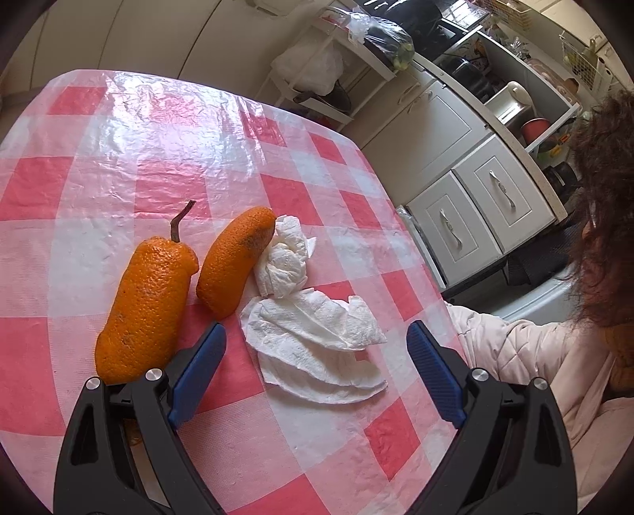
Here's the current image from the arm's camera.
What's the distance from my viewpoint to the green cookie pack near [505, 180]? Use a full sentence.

I don't see any green cookie pack in this image.

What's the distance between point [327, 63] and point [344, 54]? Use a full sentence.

The distance from point [327, 63] to point [344, 54] is 11.5 centimetres.

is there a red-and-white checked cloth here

Yes

